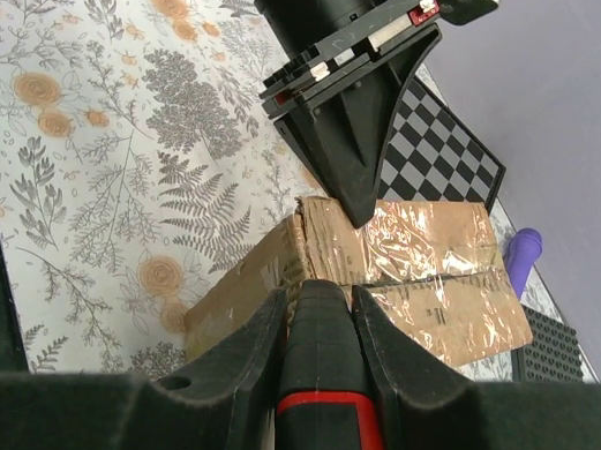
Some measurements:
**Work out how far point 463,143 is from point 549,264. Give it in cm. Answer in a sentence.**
A straight line from point 463,143 to point 549,264 would be 25.2 cm long.

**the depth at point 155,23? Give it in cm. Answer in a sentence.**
The camera sees point 155,23 at a depth of 55.7 cm.

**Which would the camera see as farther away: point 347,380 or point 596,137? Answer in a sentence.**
Between point 347,380 and point 596,137, the greater distance from the camera belongs to point 596,137.

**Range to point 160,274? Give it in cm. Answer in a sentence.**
The estimated depth of point 160,274 from the camera is 41.8 cm.

